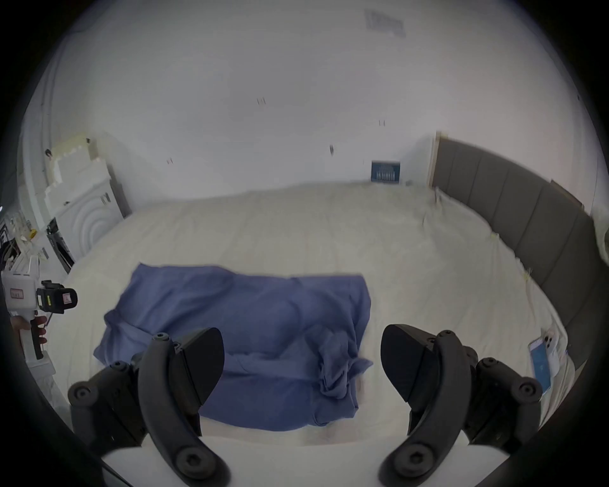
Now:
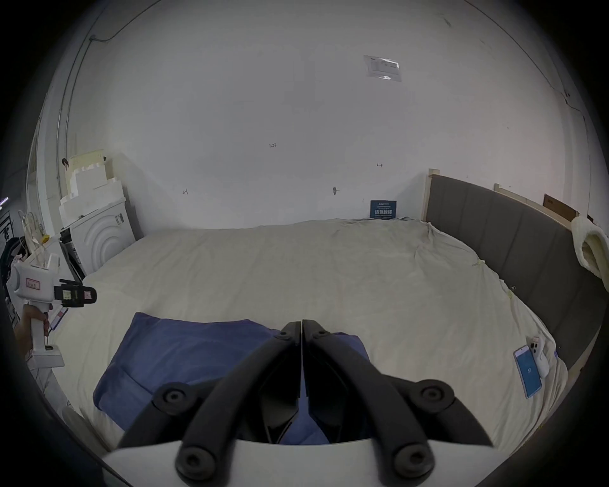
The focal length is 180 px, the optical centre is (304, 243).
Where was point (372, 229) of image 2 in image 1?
[374, 193]
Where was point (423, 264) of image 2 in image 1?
[433, 233]
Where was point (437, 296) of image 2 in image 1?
[451, 272]
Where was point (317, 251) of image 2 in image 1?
[311, 215]
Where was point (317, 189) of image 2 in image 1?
[311, 149]
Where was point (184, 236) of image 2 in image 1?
[170, 208]
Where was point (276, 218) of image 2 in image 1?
[267, 182]
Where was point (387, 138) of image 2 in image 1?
[391, 96]
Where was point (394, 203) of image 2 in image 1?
[397, 165]
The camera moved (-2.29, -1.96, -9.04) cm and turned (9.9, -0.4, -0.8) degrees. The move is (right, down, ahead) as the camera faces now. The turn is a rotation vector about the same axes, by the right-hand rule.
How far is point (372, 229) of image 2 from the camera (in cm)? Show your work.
In image 1: (374, 193)
Lens distortion: small
With the camera's turn undone = (374, 193) rotated by (-9.9, 0.4, 0.8) degrees = (374, 226)
Shift in y = 226 - 229 = -3 px, too small to triangulate
Depth by eye ≈ 87.3 cm
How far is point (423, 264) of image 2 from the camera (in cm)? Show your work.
In image 1: (433, 233)
Lens distortion: too large to triangulate
Depth by eye ≈ 55.8 cm
